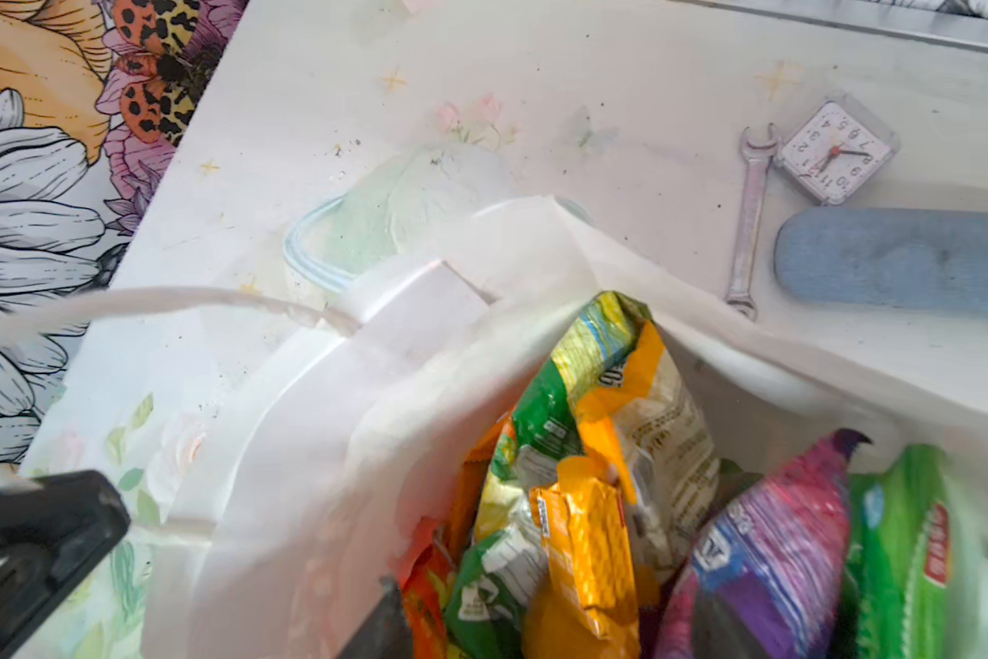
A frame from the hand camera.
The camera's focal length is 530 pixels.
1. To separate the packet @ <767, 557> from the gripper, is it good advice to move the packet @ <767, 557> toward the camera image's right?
yes
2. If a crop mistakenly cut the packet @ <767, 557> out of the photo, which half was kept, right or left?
left
